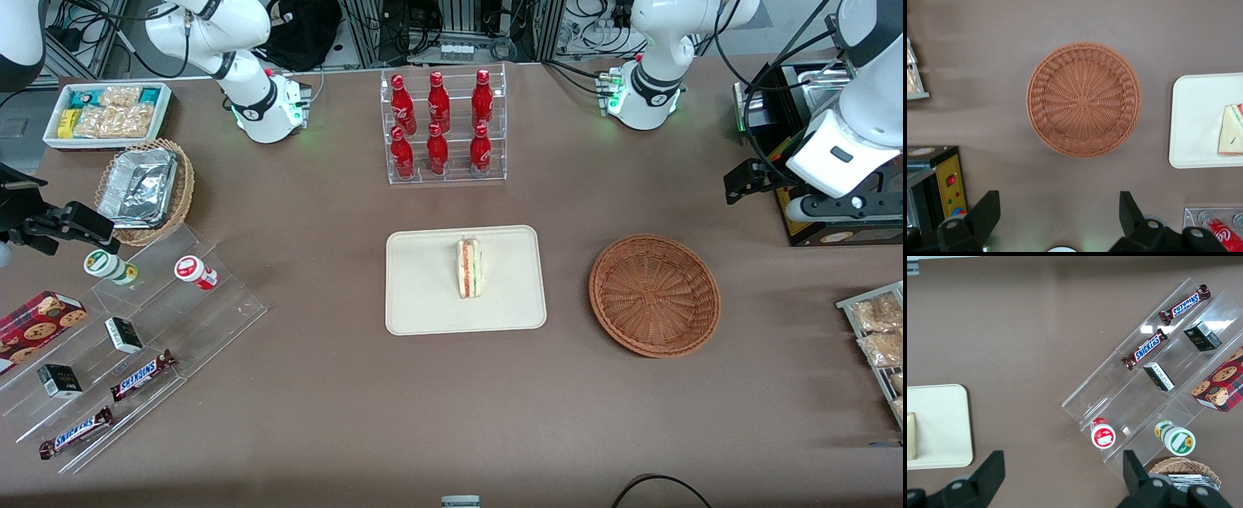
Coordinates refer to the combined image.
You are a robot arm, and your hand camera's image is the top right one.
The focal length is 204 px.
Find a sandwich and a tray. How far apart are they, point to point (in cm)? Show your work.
Sandwich: pixel (1230, 132), depth ≈ 57.1 cm
Tray: pixel (1195, 120), depth ≈ 57.1 cm
Gap across the image ≈ 10.5 cm
Depth gap = 57.1 - 57.1 = 0.0 cm
Distance = √(gap across the image² + depth gap²) = √(10.5² + 0.0²) = 10.5 cm
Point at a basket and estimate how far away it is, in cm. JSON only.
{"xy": [1083, 100], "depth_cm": 55.5}
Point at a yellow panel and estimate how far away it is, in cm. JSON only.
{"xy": [948, 186], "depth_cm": 56.4}
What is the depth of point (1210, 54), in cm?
53.2
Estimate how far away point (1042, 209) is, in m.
0.657
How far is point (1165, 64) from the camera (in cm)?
54.1
